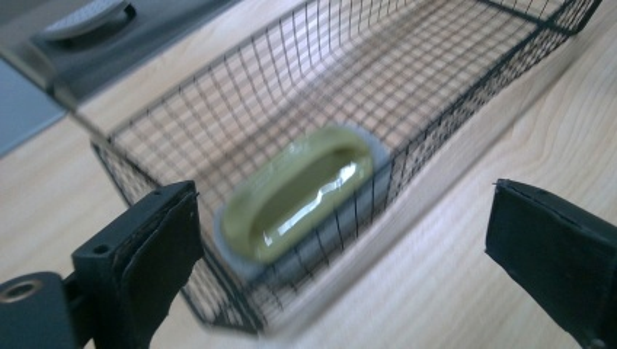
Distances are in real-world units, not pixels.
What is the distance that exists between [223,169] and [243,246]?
0.307ft

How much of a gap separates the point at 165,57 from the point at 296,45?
0.517ft

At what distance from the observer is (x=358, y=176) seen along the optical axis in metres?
0.211

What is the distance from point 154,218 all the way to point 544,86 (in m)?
0.312

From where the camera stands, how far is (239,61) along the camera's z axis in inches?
13.28

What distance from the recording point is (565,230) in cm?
6.5

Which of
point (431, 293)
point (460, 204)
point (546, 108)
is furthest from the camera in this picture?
point (546, 108)

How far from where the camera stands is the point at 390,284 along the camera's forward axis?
0.203 metres

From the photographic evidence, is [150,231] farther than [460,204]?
No

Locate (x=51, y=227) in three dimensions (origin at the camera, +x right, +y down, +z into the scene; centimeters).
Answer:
(-22.2, 4.6, 27.0)

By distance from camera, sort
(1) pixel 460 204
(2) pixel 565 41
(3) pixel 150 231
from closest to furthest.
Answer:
(3) pixel 150 231 < (1) pixel 460 204 < (2) pixel 565 41

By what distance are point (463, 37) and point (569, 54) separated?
0.088m

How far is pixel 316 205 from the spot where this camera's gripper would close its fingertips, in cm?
9.1

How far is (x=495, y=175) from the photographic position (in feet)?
0.749

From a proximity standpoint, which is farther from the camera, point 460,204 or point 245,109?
point 245,109

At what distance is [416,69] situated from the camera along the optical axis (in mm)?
291

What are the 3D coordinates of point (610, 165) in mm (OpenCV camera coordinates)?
(210, -7, 218)

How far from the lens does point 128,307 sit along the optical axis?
0.195ft

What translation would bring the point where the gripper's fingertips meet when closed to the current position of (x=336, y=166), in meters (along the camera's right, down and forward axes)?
(0.009, -0.013, 0.100)

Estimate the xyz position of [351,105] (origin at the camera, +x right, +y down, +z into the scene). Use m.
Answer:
(0.038, -0.062, 0.282)

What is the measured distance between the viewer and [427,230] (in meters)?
0.216

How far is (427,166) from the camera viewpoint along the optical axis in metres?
0.241

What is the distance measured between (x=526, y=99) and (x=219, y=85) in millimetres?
280

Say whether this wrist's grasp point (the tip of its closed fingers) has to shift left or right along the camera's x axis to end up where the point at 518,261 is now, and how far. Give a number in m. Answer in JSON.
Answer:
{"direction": "right", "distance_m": 0.043}

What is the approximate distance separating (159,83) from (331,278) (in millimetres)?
279

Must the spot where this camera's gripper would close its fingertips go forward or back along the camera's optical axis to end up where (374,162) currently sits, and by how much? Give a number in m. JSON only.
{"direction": "forward", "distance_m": 0.108}
